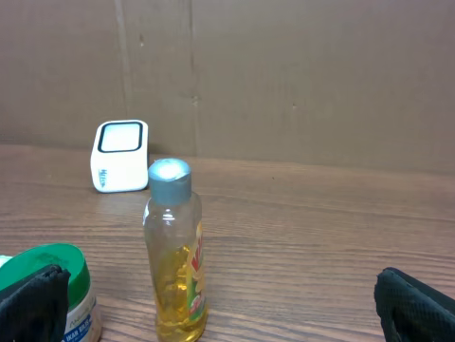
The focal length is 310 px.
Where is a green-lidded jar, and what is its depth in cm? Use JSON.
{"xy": [63, 255], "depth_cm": 25.3}
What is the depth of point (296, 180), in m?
0.561
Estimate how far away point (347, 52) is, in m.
0.529
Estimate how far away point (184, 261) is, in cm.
23.6
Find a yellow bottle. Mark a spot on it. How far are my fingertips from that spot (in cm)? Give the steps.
Where the fingertips would meet: pixel (228, 282), depth ≈ 9.5 cm
Yellow bottle: pixel (172, 213), depth ≈ 22.5 cm
Ahead = object depth − fingertip depth = 22.5 − 9.5 = 13.0 cm
Right of the fingertips ≈ -4.2 cm
Down from the fingertips ≈ -0.3 cm
Total distance = √(ahead² + right² + down²) = √(13.0² + (-4.2)² + (-0.3)²) = 13.7 cm
